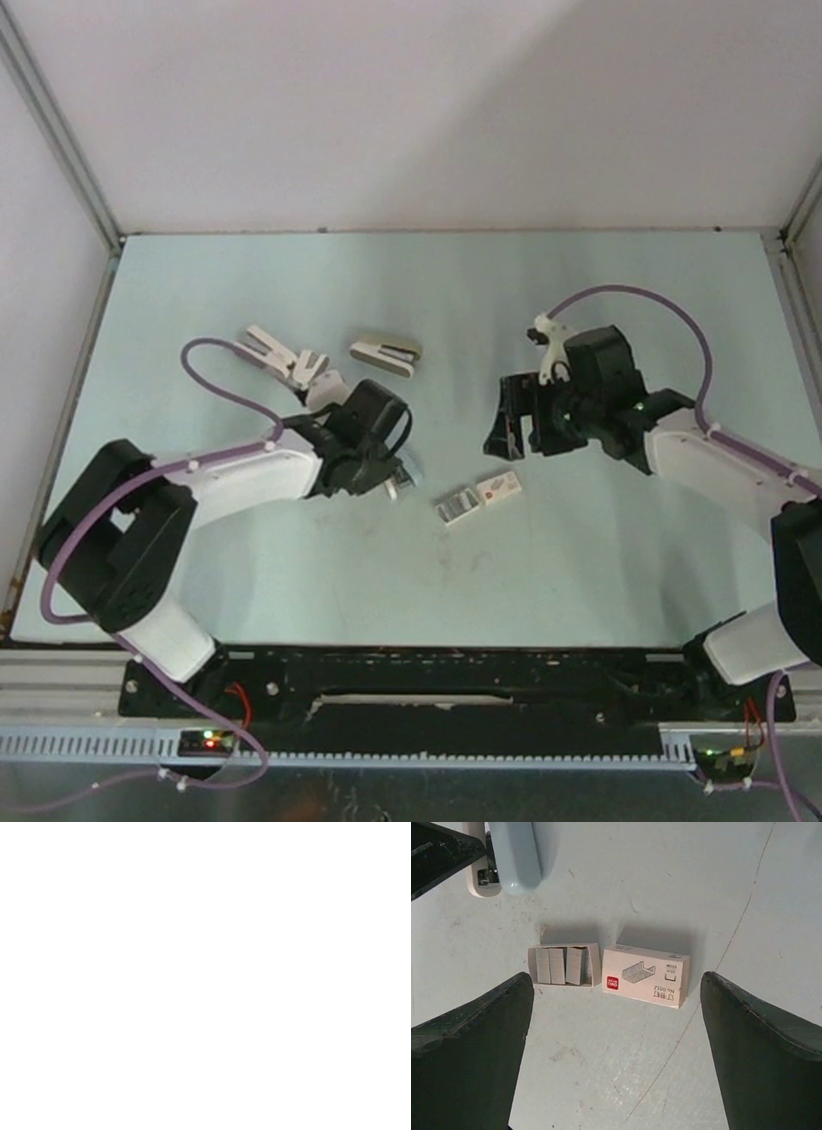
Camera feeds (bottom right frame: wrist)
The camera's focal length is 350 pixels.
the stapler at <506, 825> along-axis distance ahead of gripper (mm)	135
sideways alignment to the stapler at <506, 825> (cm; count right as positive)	-7.6
